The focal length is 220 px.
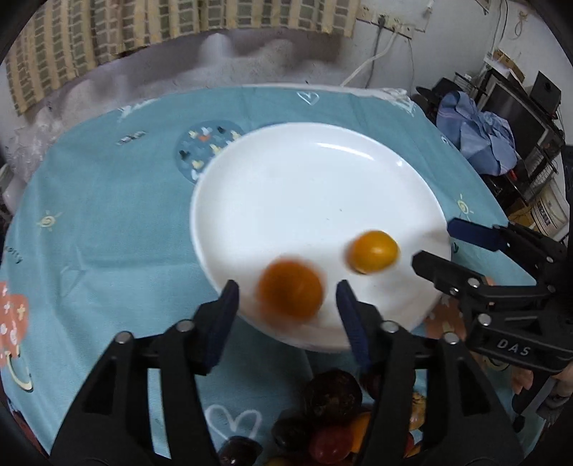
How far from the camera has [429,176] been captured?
0.271 m

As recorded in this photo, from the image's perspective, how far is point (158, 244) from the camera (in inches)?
7.08

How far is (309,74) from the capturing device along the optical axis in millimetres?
779

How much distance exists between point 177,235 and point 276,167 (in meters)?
0.128

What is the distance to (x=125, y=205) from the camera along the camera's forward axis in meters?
0.196

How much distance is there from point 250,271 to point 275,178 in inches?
4.24

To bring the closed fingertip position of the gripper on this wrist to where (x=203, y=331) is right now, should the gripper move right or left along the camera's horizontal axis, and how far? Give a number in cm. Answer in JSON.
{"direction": "left", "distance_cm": 3.2}

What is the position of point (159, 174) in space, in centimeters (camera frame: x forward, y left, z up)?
(22.2, 14.9, 6.2)

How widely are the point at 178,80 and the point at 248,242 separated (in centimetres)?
84.0

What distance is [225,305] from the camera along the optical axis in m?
0.094

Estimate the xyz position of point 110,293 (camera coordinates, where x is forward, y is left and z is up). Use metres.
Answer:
(0.147, 0.160, -0.060)

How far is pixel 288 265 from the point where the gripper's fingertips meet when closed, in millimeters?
16

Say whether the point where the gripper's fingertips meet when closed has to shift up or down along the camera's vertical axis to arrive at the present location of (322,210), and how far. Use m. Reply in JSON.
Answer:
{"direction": "up", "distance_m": 0.052}

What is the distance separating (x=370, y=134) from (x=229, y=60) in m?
0.694

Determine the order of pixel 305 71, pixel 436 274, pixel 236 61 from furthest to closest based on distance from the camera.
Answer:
pixel 305 71
pixel 236 61
pixel 436 274

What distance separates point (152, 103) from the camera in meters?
0.323

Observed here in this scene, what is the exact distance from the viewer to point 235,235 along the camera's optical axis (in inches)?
7.48

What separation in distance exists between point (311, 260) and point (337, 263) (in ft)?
0.077

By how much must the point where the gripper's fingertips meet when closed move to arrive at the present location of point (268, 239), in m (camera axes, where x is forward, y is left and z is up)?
(0.065, 0.015, 0.024)

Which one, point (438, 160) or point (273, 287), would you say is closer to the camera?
point (273, 287)

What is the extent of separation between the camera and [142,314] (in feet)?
0.475

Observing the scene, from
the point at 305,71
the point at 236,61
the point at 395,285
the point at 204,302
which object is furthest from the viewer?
the point at 305,71

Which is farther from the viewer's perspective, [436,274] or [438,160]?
[438,160]

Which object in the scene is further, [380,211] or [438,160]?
[438,160]

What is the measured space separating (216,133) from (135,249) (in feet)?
0.577

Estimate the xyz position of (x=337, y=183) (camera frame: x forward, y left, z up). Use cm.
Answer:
(24.1, -5.8, 5.0)

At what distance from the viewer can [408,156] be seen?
0.288 metres
